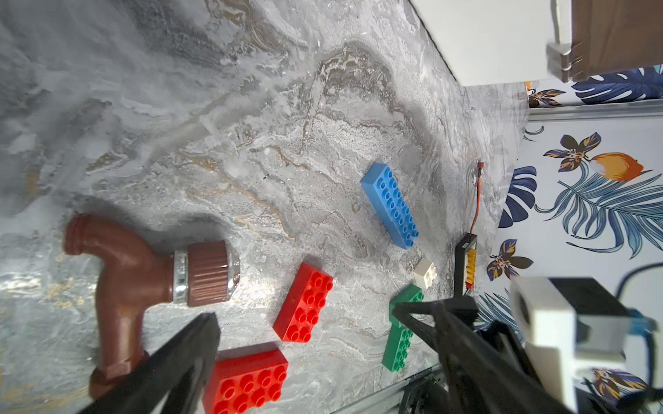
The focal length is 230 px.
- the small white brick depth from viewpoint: 0.371 m
